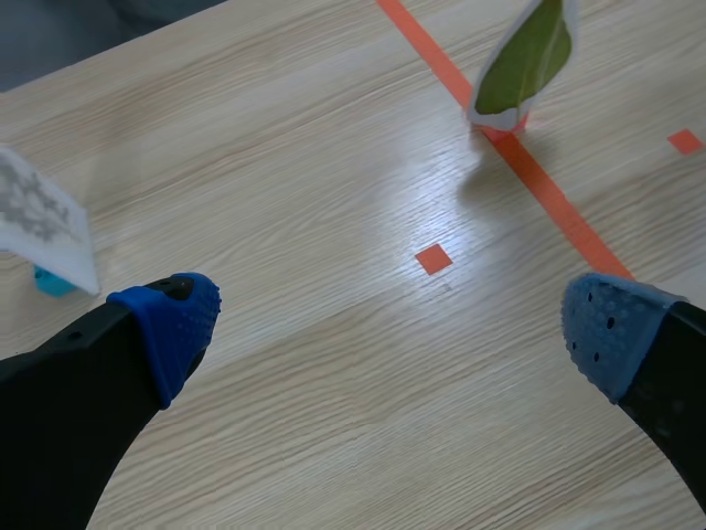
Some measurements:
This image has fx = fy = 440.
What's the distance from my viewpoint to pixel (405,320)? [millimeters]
301 millimeters
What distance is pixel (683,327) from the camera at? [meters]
0.073 meters
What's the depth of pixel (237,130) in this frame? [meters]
0.392 meters
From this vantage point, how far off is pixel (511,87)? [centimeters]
29.7 centimeters
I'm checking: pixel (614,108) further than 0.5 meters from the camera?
No
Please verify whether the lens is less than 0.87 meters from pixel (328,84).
Yes
